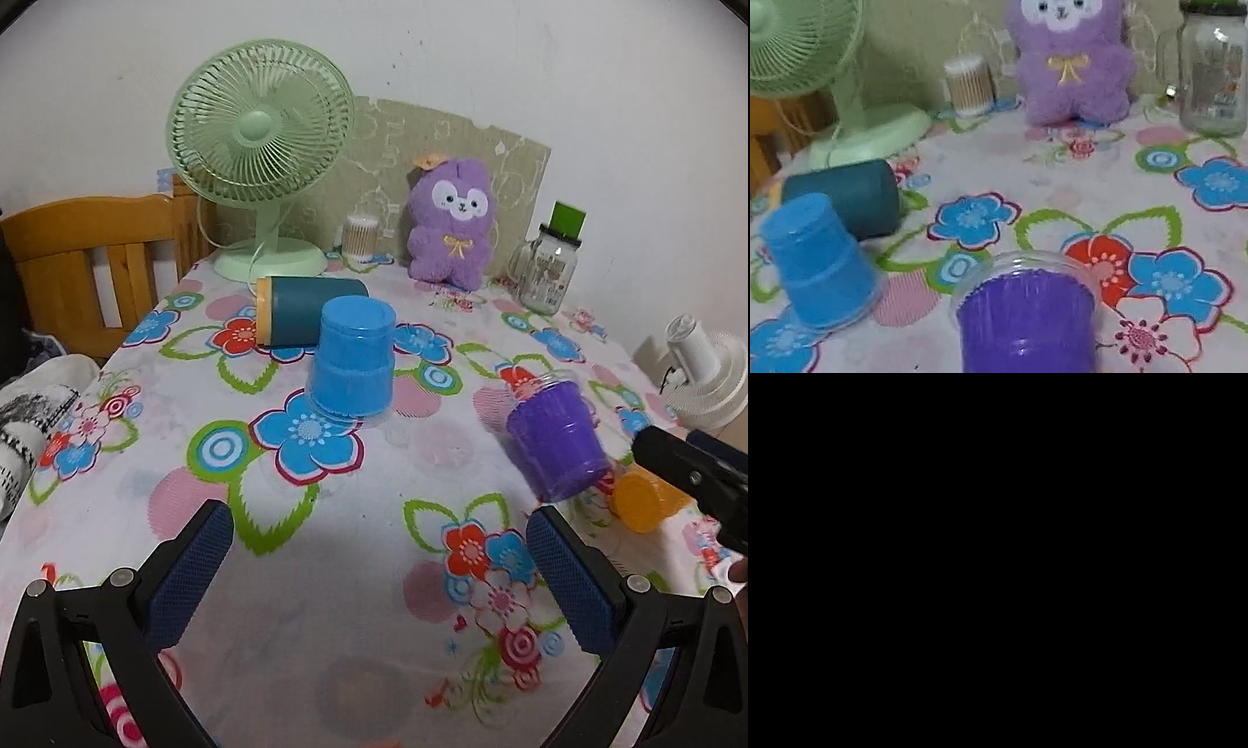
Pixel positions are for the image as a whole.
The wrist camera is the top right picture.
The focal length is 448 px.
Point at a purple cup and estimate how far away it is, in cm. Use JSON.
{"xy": [1028, 361], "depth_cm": 18.0}
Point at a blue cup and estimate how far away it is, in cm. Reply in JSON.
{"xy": [818, 262], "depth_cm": 27.0}
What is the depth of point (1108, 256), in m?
0.302
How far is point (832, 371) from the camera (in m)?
0.267
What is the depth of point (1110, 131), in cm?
45.9
